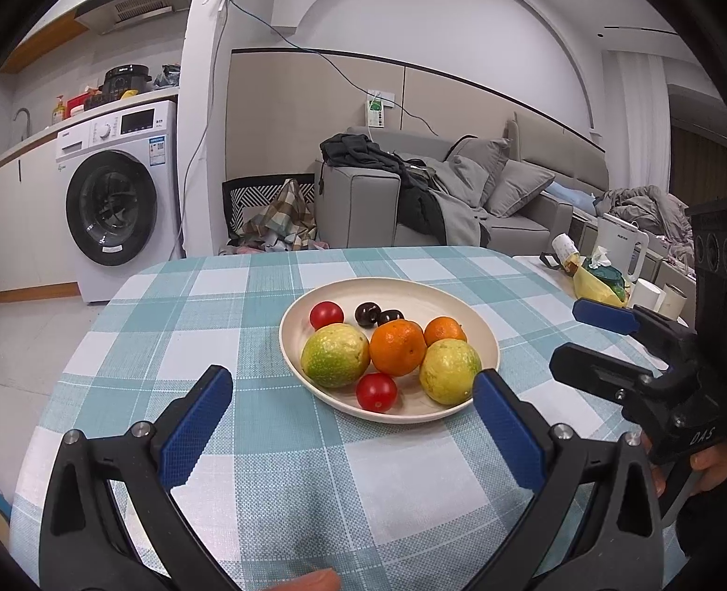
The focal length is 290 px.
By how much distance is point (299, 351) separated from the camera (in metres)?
0.242

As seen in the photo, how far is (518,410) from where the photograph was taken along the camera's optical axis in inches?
3.20

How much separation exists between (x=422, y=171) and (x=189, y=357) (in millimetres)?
1167

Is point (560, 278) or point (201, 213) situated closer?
point (560, 278)

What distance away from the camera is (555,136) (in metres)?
1.751

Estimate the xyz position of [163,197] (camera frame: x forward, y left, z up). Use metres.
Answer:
(0.851, 0.754, 0.367)

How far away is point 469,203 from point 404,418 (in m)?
1.236

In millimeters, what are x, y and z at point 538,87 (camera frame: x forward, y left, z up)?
(1607, -1514, 1720)

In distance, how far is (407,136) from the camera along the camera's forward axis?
4.864 ft

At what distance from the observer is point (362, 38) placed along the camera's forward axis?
1.179m

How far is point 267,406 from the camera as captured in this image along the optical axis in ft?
0.641

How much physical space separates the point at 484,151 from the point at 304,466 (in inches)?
59.92

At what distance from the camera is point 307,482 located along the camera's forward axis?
0.146 m

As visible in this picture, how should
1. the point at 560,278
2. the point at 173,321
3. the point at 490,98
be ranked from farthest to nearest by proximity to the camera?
the point at 490,98 > the point at 560,278 > the point at 173,321

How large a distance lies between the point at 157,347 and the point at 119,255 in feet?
3.241

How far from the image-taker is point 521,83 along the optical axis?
1.556 meters

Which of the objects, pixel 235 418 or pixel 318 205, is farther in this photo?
pixel 318 205

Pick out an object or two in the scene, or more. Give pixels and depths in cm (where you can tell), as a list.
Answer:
- teal-and-white checked cloth [266, 319]: 29.0 cm
- kettle [622, 244]
- grey sofa [358, 206]: 93.7 cm
- yellow bag [598, 282]
- cream plate [453, 296]
